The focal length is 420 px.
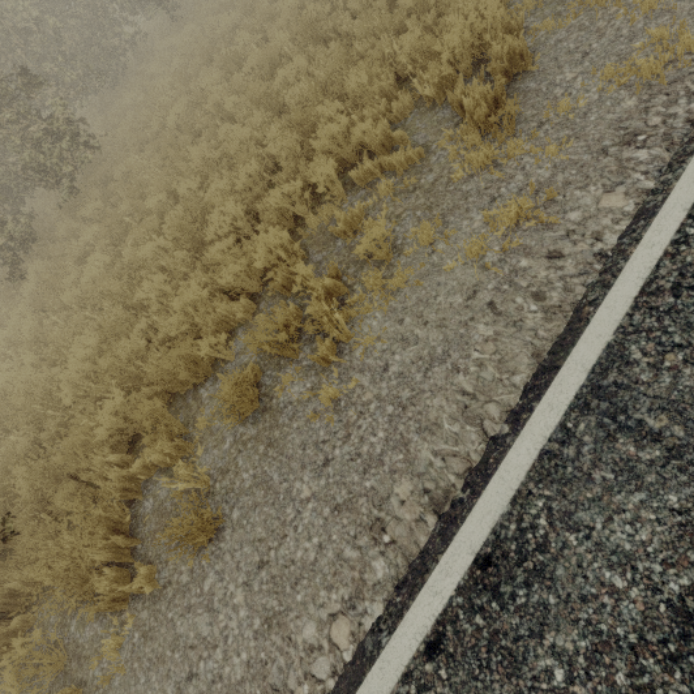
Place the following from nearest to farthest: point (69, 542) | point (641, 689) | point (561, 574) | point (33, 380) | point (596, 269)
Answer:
point (641, 689), point (561, 574), point (596, 269), point (69, 542), point (33, 380)

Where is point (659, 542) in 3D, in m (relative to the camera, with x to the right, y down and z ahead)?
(1.65, 1.02, 2.31)

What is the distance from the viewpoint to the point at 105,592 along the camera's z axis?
4.03 m

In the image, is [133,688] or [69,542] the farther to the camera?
[69,542]

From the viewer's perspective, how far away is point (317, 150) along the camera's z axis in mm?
5813

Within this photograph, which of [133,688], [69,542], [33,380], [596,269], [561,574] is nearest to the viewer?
[561,574]

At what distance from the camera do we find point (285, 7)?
8.98 metres

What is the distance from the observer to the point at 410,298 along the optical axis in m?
4.10

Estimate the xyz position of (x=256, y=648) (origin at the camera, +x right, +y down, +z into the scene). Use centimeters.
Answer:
(-71, 233, 336)

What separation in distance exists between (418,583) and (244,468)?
2.03 meters

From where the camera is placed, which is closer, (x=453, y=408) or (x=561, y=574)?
(x=561, y=574)

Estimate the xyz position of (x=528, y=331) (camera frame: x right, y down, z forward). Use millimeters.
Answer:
(1429, -127, 3314)

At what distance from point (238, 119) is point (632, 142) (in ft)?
22.8

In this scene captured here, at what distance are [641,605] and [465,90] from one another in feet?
16.2

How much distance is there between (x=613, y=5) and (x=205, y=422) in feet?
21.2

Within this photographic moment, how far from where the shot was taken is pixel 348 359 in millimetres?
4148

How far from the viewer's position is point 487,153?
4.32m

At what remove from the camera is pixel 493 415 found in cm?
318

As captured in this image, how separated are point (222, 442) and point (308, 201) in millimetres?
3324

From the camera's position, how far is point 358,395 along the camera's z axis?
391 centimetres

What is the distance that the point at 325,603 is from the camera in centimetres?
324

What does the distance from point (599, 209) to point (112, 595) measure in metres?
5.63
